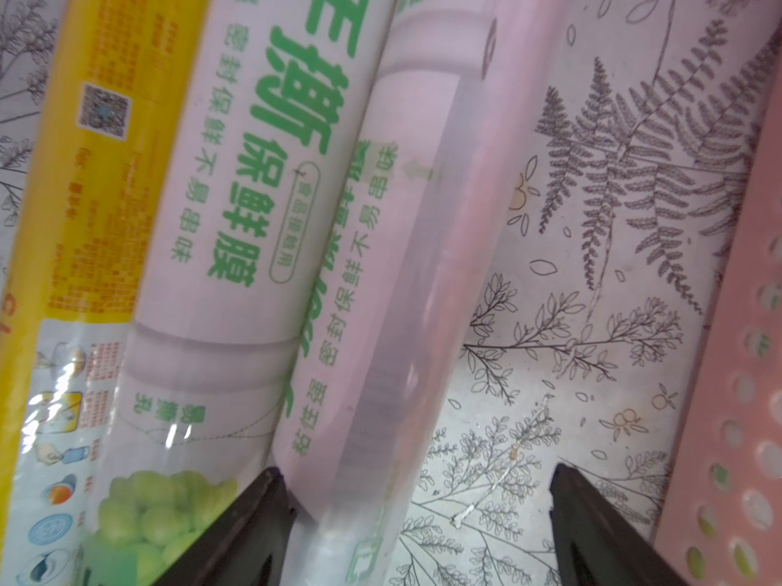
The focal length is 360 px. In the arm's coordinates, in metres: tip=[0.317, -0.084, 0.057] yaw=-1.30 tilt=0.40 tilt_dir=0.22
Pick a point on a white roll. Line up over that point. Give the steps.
White roll: pixel (402, 276)
Where the gripper would land: (427, 456)
Offset right in the picture ≈ -0.006 m
Offset up in the picture ≈ 0.049 m
Picture right, in the arm's axes = (cos(yaw), sin(yaw)) = (cos(-1.30), sin(-1.30)) = (0.267, -0.964)
Picture up, in the arm's axes = (-sin(yaw), cos(yaw)) = (0.964, 0.267)
Move = offset right · picture right + offset up · picture up = -0.006 · (0.267, -0.964) + 0.049 · (0.964, 0.267) = (0.046, 0.019) m
New position = tip + move = (0.317, -0.084) + (0.046, 0.019) = (0.363, -0.065) m
Length of the move = √(0.046² + 0.019²) = 0.050 m
Lined up before moving (within 0.02 m)? 0.050 ≥ 0.02, so no
